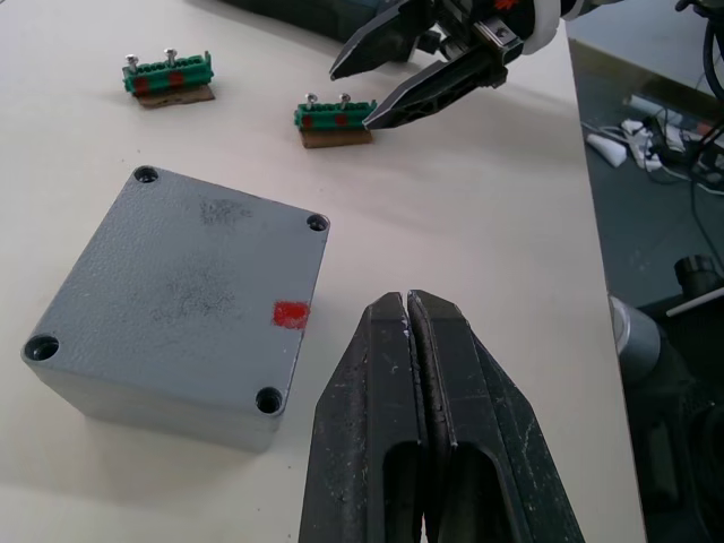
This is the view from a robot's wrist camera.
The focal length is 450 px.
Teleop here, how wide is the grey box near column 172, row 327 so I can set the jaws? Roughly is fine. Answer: 7 centimetres.
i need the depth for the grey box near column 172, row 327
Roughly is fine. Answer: 13 centimetres.
